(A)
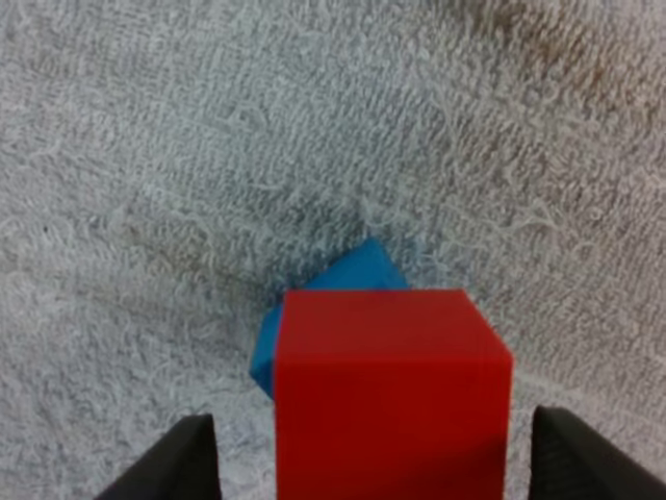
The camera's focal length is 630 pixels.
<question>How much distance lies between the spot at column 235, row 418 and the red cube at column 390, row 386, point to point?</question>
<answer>10.0 centimeters</answer>
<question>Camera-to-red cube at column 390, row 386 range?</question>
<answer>Close to 10.4 centimeters.</answer>
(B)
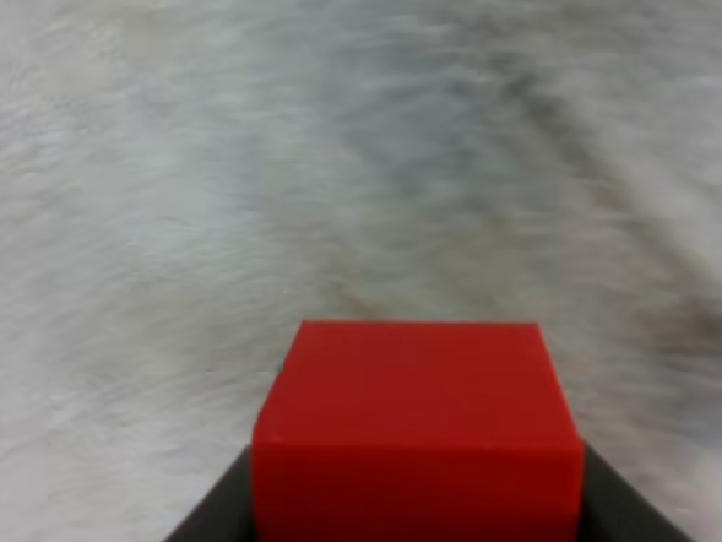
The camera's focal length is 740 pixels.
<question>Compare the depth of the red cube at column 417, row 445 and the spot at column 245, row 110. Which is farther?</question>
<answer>It's the spot at column 245, row 110.</answer>
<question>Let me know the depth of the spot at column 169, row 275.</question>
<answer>That's 19.4 centimeters.</answer>
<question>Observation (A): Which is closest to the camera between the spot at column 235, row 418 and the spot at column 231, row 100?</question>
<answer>The spot at column 231, row 100 is nearer.</answer>
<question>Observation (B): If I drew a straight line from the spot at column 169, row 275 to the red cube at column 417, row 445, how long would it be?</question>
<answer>About 12.2 centimeters apart.</answer>
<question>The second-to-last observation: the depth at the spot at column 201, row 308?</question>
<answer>Approximately 18.0 centimeters.</answer>
